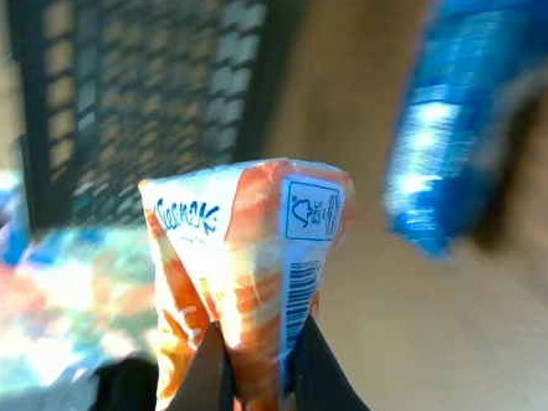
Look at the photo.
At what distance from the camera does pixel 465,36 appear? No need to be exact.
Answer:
approx. 16 centimetres
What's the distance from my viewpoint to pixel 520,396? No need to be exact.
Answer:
approx. 15 centimetres
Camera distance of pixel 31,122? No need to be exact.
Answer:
approx. 40 centimetres
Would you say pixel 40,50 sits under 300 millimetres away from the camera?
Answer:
no
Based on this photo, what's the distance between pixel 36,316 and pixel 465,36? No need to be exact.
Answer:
approx. 127 centimetres
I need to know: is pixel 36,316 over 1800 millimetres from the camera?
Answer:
no
